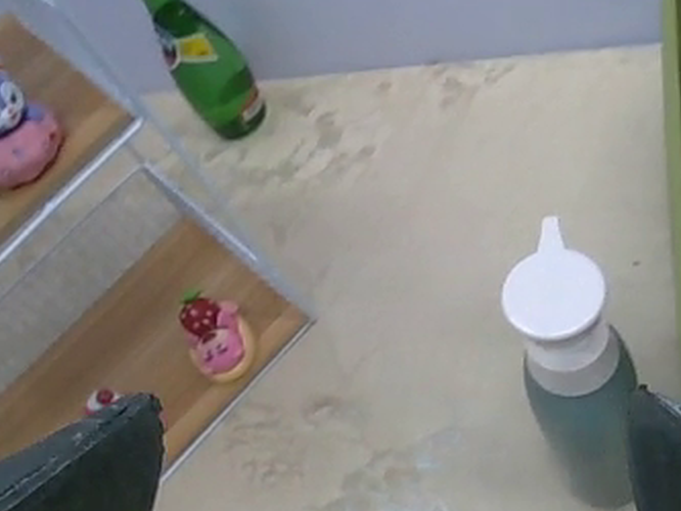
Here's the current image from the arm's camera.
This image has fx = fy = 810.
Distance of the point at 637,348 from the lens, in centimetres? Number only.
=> 54.3
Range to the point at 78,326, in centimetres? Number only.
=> 74.3
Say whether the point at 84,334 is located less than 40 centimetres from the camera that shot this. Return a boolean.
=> False
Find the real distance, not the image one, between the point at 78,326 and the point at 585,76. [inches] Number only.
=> 19.8
